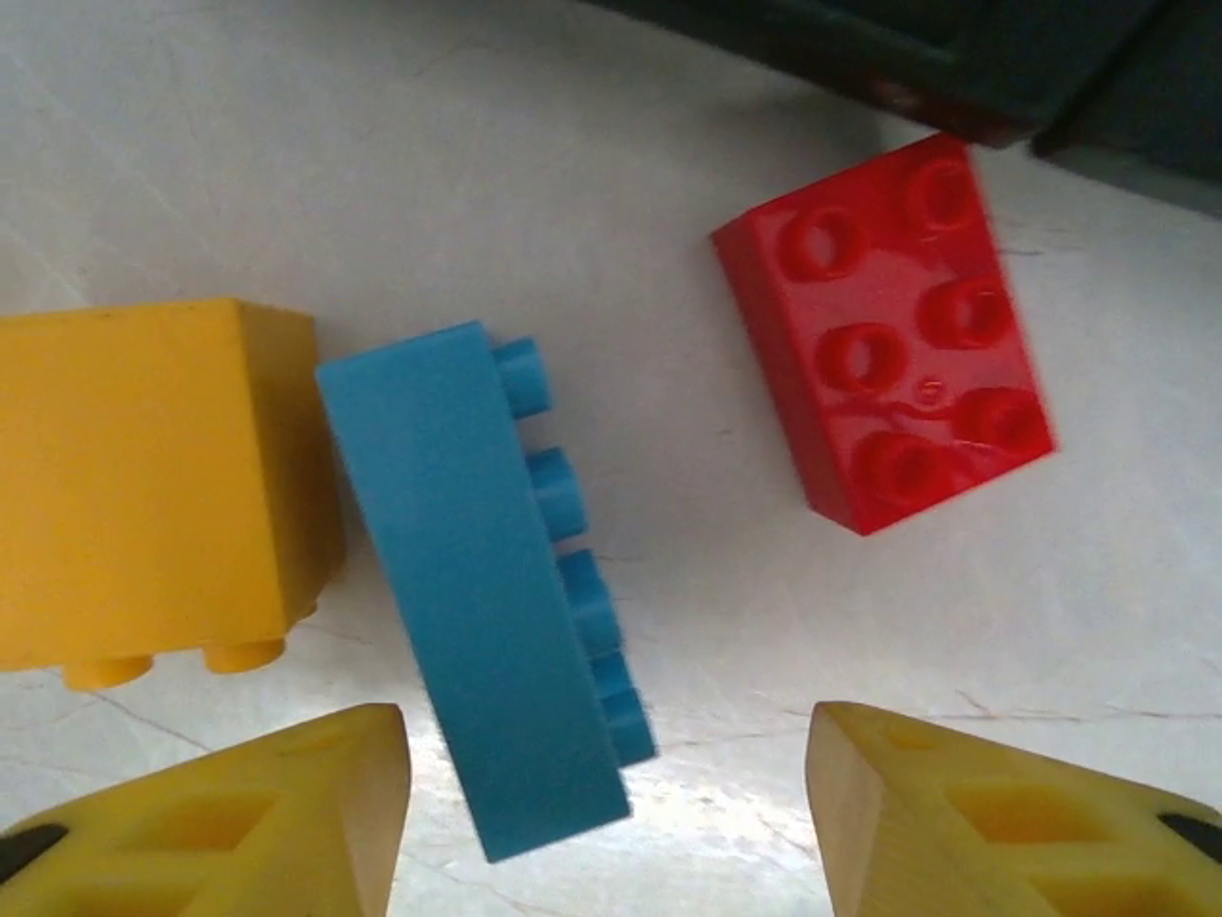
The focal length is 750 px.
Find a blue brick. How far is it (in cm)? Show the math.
Pixel: (487, 593)
Endpoints: (417, 338), (587, 827)
Size in the image = sqrt((587 - 417)^2 + (827 - 338)^2) = 518 px
Actual size ≈ 6.2 cm
Depth = focal length * actual size / size in the image = 750 * 6.2 / 518 = 9.0 cm
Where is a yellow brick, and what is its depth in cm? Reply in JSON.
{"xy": [134, 478], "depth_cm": 8.0}
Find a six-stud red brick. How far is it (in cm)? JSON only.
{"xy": [883, 335], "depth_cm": 9.9}
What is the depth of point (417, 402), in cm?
8.3
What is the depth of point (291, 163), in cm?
10.7
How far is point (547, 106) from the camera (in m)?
0.110
